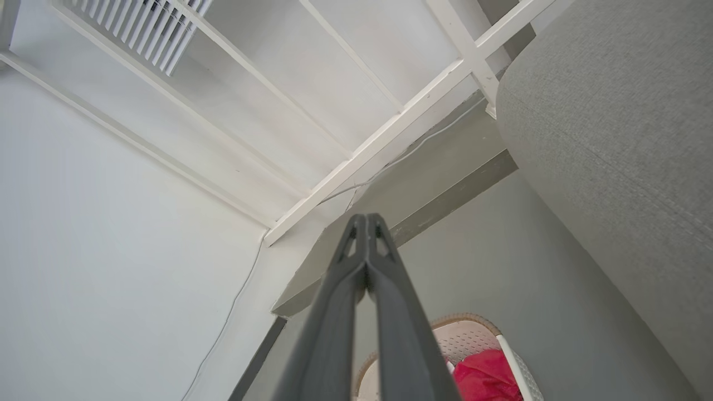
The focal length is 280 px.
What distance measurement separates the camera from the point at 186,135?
2.770ft

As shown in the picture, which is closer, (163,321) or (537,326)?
(537,326)

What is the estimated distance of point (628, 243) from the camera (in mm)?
200

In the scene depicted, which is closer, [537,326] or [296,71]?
[537,326]

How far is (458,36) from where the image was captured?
0.613 m

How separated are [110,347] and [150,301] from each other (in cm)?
15.7

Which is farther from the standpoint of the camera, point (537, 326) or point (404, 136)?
point (404, 136)

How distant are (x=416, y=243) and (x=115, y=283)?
866 millimetres

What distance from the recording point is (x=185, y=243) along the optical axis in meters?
0.852

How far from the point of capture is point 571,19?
0.983 ft

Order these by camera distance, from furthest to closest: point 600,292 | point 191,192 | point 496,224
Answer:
point 191,192, point 496,224, point 600,292

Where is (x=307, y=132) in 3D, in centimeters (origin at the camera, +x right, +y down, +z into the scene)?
(-18.2, -24.7, 100.7)

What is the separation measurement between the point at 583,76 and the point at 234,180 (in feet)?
3.019

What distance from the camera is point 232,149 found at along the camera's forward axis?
913 millimetres

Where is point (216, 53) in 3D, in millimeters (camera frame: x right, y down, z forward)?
(-443, -461, 849)

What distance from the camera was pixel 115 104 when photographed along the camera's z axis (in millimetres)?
747

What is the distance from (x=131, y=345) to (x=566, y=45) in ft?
3.879

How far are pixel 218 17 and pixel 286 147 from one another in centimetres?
43.4

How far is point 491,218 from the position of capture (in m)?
0.634

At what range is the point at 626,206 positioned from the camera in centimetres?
19.5

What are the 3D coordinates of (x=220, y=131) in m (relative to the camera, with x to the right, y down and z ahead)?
(-0.370, -0.184, 0.741)

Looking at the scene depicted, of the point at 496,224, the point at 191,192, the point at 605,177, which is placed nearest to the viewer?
the point at 605,177

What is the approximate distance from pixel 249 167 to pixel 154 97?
336 millimetres
